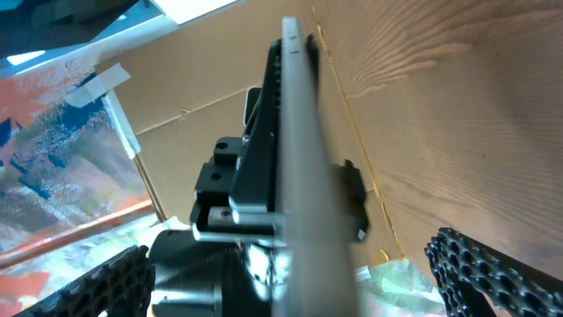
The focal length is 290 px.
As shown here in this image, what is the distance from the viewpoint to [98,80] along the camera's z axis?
0.78 meters

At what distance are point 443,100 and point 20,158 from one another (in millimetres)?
1051

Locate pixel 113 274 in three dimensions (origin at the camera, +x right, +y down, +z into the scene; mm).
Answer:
(-46, 33, 79)

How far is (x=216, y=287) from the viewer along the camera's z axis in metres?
0.20

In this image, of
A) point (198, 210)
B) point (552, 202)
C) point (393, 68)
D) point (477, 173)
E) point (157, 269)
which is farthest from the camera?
point (393, 68)

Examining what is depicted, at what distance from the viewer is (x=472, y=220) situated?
362 millimetres

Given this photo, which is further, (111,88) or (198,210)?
(111,88)

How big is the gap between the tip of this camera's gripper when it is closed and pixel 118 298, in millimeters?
49

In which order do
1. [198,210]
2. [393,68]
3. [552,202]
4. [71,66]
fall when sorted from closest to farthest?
[198,210] → [552,202] → [393,68] → [71,66]

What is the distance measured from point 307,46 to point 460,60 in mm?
231

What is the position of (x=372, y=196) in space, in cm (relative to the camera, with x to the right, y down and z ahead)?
(26.4, 11.2, 80.5)

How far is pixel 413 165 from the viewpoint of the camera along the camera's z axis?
1.591 feet

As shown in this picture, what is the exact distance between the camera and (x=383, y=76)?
468 mm

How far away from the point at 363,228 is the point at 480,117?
212mm

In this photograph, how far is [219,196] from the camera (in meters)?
0.16

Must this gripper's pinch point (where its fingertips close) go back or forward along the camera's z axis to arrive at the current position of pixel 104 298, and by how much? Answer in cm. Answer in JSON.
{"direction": "back", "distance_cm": 1.9}

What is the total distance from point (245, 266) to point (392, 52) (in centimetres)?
35.8

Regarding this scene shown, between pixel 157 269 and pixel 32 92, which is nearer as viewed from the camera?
pixel 157 269

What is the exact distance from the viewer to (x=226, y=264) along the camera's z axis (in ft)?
0.66

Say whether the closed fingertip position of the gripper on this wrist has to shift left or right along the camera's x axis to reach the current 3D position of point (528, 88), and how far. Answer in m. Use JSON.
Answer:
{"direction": "right", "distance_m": 0.190}

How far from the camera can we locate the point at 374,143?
25.85 inches

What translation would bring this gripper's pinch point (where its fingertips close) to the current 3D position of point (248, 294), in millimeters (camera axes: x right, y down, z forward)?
(-21, 61, 105)

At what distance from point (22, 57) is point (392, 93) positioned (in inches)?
37.65

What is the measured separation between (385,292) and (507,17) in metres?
0.86

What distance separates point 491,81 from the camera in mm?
247

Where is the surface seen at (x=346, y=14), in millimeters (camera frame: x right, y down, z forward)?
(124, -264, 526)
